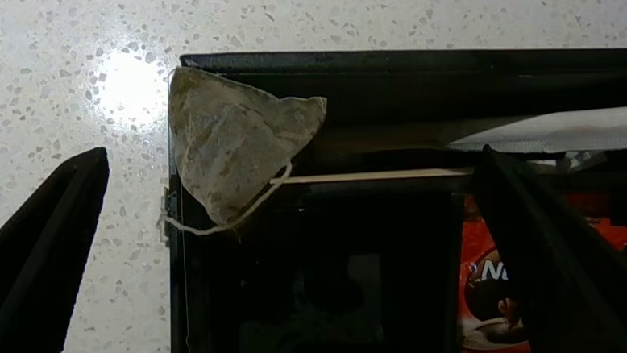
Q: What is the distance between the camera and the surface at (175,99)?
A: roughly 0.133 metres
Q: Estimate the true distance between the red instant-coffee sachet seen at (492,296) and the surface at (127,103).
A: roughly 0.170 metres
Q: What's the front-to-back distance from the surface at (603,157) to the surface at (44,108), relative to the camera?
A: roughly 0.034 metres
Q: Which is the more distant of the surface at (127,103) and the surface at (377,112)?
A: the surface at (127,103)
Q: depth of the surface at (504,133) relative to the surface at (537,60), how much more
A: roughly 0.030 metres
